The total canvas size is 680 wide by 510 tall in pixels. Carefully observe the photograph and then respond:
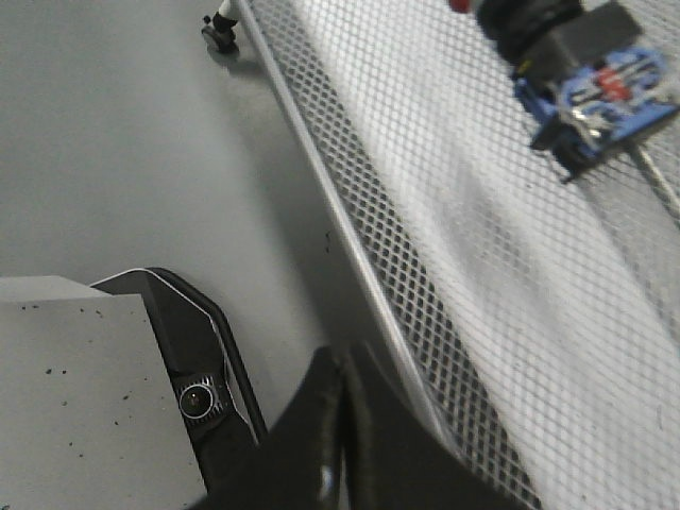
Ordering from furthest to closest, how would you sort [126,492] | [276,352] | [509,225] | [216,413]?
1. [276,352]
2. [216,413]
3. [126,492]
4. [509,225]

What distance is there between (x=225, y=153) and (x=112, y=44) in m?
0.358

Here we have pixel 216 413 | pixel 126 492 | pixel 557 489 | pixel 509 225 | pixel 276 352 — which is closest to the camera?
pixel 557 489

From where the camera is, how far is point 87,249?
983 mm

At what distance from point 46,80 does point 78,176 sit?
0.237 meters

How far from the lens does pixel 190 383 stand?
0.783 meters

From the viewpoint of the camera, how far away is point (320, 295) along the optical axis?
956 mm

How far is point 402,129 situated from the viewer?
11.31 inches

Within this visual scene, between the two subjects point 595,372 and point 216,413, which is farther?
point 216,413

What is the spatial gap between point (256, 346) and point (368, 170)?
70.7cm

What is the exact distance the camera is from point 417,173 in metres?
0.274

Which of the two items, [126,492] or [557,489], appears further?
[126,492]

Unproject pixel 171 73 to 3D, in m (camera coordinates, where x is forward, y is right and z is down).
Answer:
(1.087, -0.341, -0.349)

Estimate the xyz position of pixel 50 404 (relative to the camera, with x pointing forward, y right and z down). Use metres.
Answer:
(0.517, -0.280, 0.158)

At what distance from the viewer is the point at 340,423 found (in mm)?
88

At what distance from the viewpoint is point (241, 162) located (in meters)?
1.033

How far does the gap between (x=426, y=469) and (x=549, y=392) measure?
196 millimetres

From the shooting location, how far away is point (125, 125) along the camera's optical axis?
1.055 metres

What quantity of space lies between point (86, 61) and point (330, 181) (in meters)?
1.034

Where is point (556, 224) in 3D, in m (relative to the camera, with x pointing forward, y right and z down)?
(0.263, 0.110, -0.009)

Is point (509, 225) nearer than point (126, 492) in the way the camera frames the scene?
Yes

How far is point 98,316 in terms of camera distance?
65.1 centimetres

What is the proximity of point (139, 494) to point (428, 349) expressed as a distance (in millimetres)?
483
